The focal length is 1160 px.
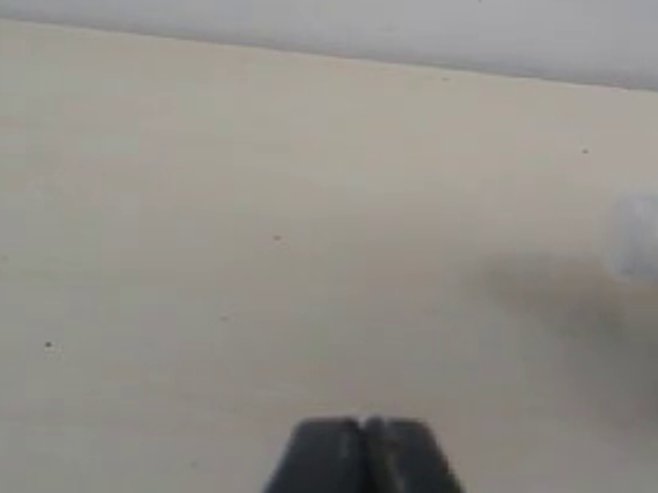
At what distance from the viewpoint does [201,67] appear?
61.7 centimetres

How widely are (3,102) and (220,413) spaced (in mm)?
216

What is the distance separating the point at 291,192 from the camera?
54.1 cm

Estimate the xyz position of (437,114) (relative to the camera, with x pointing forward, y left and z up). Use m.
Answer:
(0.625, -0.059, 0.072)

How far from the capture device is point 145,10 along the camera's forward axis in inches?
24.57

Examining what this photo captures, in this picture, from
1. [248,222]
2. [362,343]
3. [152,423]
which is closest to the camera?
[152,423]

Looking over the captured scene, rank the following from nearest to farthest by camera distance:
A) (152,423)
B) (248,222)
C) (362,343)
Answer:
(152,423) < (362,343) < (248,222)

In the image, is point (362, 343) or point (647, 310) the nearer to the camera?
point (362, 343)

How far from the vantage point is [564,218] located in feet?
1.865

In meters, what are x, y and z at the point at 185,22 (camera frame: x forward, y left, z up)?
(0.633, 0.079, 0.123)

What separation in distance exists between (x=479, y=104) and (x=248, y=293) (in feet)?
0.731

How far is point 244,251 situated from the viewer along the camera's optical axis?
19.71 inches

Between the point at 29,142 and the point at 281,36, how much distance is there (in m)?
0.173

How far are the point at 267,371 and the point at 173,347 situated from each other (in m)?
0.037

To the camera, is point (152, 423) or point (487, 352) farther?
point (487, 352)

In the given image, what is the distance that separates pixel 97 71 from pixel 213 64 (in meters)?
0.062

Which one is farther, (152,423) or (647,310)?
(647,310)

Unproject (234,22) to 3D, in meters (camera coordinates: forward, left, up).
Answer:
(0.636, 0.052, 0.124)

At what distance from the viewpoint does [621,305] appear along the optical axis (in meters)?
0.522

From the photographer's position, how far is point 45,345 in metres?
0.435

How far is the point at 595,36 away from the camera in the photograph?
673 millimetres

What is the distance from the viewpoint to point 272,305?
0.475 m

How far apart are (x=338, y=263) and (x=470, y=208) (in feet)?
0.288
